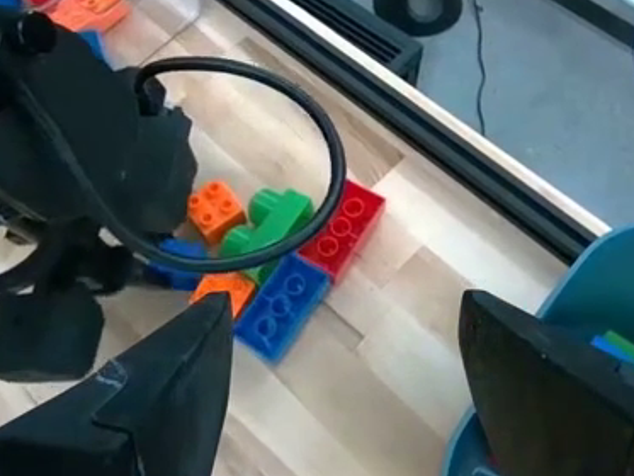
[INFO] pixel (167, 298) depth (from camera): 37.0 cm.
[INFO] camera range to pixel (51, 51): 17.7 cm.
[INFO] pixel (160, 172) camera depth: 25.0 cm.
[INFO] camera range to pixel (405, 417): 33.3 cm.
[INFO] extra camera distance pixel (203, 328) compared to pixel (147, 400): 2.2 cm.
